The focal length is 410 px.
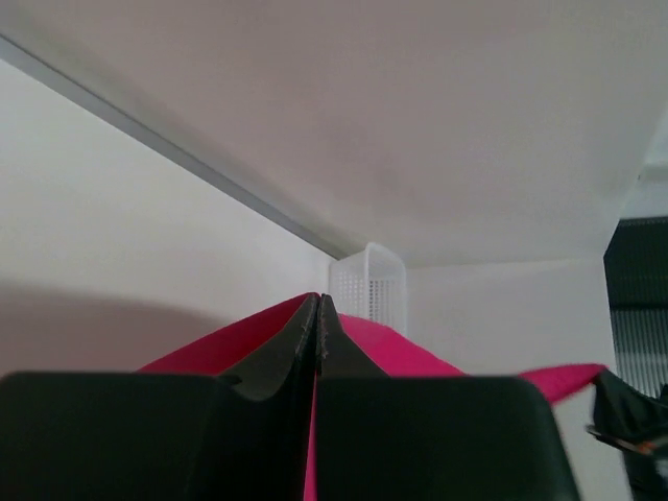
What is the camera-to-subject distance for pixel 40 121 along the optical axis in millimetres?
386

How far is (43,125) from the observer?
388mm

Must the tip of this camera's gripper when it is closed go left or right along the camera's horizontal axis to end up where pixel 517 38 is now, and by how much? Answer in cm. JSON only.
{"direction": "right", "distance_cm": 14.9}

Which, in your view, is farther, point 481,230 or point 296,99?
point 481,230

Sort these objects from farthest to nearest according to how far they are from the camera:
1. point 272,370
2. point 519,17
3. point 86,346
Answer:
point 86,346 → point 519,17 → point 272,370

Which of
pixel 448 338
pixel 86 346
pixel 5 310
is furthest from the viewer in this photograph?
pixel 448 338

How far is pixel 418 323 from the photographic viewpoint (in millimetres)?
1040

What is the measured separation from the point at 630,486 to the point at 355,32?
0.612 meters

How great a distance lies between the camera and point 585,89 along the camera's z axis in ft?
1.208

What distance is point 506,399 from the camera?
3.3cm

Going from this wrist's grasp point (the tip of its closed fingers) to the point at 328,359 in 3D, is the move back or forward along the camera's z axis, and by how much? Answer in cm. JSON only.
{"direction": "back", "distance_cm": 6.3}

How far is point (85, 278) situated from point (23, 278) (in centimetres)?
5.6

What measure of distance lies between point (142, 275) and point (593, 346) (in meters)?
0.874

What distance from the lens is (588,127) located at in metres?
0.424

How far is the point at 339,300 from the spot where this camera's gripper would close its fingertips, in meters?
0.710

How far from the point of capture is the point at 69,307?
1.313 ft

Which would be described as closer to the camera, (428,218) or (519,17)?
(519,17)

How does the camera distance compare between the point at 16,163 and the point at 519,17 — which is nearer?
the point at 519,17

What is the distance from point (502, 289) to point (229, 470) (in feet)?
3.319

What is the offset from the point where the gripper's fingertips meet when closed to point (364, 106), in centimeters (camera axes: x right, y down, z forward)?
(3.7, -16.7, 26.7)

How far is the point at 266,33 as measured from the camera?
332mm

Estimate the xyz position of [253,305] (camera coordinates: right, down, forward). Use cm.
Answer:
(-13.0, 8.2, 66.0)

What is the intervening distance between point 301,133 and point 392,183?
17.1cm

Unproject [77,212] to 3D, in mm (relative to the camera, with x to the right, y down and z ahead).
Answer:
(-261, -43, 413)

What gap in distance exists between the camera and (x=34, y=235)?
0.375 metres

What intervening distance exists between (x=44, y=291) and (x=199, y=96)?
0.799ft

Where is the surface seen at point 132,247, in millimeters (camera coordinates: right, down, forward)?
(-232, -7, 468)
